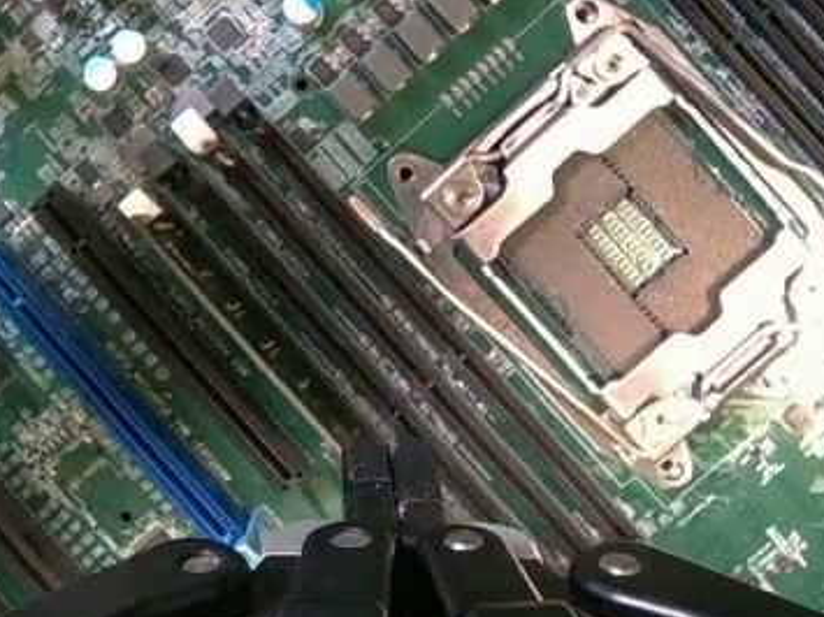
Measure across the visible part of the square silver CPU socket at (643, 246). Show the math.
Actual size ~ 8.3 cm
Opposite edges: (510, 112), (764, 369)
Size in pixels = sqrt((764 - 510)**2 + (369 - 112)**2) = 361 px
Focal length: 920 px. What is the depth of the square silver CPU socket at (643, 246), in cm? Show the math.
Distance = focal length * actual size / size in pixels = 920 * 8.3 / 361 = 21.2 cm
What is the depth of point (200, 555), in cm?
10.5
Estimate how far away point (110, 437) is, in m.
0.222
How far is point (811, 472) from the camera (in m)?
0.212
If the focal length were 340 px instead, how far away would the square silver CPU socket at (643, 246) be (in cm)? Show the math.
Distance = focal length * actual size / size in pixels = 340 * 8.3 / 361 = 7.8 cm
